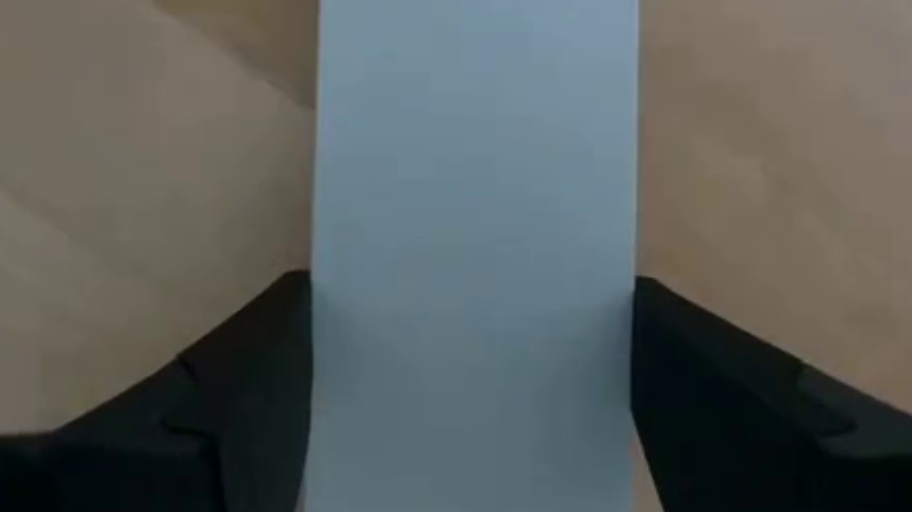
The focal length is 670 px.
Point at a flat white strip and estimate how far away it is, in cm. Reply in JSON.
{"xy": [480, 64], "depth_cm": 10.1}
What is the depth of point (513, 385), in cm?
10.0
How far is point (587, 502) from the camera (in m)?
0.100
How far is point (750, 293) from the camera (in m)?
0.134
